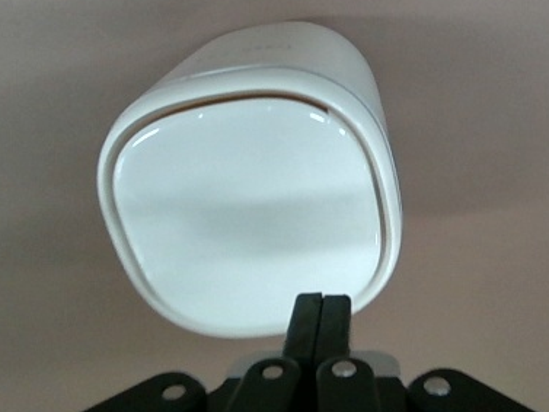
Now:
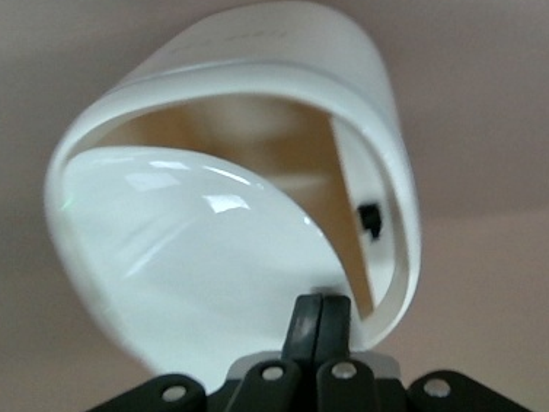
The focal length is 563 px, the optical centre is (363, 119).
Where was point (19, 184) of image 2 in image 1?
[48, 185]
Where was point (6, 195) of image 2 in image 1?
[35, 196]
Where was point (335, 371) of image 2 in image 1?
on the gripper
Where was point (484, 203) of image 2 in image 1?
[463, 204]
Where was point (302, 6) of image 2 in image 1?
[303, 28]
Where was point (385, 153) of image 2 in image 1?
[371, 142]
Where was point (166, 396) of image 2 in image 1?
on the gripper
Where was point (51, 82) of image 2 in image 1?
[82, 93]
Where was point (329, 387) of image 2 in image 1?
on the gripper
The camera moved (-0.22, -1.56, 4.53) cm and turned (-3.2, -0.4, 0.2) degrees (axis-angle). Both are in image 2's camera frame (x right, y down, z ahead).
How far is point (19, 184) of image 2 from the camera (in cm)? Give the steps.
Same point in image 1: (48, 185)
Lens distortion: small
Without the rotation = (48, 185) rotated by (3.2, 0.4, -0.2) degrees = (55, 154)
Parallax in x = 55 - 19 = 36 px
Pixels from centre = 55 - 363 = -308 px
Depth = (focal length * move right - pixels from centre * move ahead) / parallax = (563 * (-0.22) - (-308) * 4.53) / 36 = (-123.86 - (-1395.24)) / 36 = 1271.38 / 36 = 35.3 cm
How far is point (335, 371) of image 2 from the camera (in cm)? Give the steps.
Same point in image 1: it moves with the camera, so can't triangulate
Depth: about 10.9 cm
